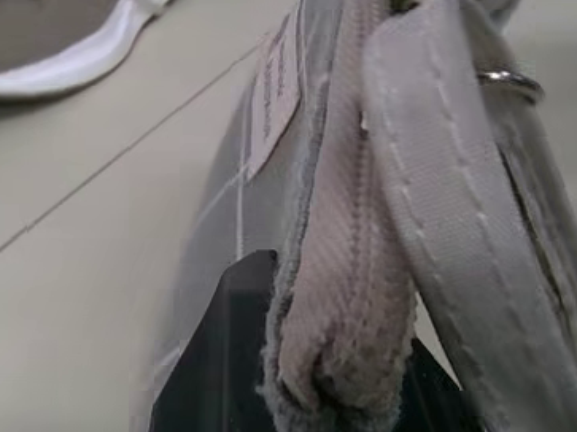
Q1. For this image, determine the depth of the fabric @ column 342, row 150. No need to be exact.
A1. 65 mm

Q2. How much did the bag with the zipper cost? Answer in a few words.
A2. Can't tell from the photo.

Q3. which is deeper the spot at column 92, row 89 or the spot at column 422, row 129
A3. the spot at column 92, row 89

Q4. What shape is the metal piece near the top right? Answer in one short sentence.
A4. It looks like a curved ring.

Q5. How far is the spot at column 34, row 213 from where the picture was taken? No need to be exact.
A5. 276 mm

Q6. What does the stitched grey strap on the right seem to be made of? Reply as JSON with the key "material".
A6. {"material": "fabric"}

Q7. Measure the straight-line distance from the spot at column 460, row 408 to the fabric @ column 342, row 150. No need to be exact.
A7. 30 mm

